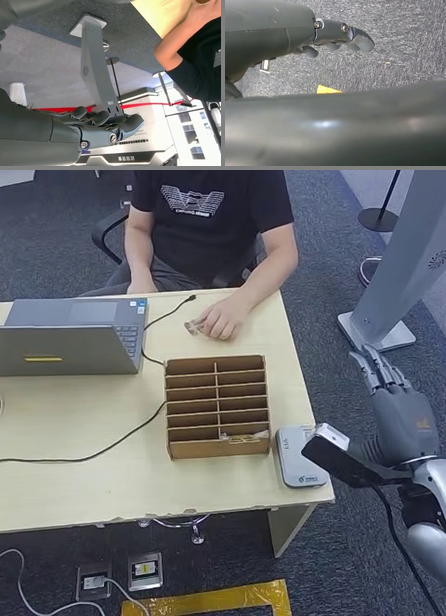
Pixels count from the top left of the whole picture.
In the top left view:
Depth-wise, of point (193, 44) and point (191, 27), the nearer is point (191, 27).
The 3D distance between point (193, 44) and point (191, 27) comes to 332 millimeters.
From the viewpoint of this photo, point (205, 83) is 809 millimeters away.
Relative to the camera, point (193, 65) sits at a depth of 805 millimeters.
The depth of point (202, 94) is 823 millimeters.
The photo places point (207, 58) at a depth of 802 millimeters.
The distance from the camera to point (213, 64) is 799 millimeters.
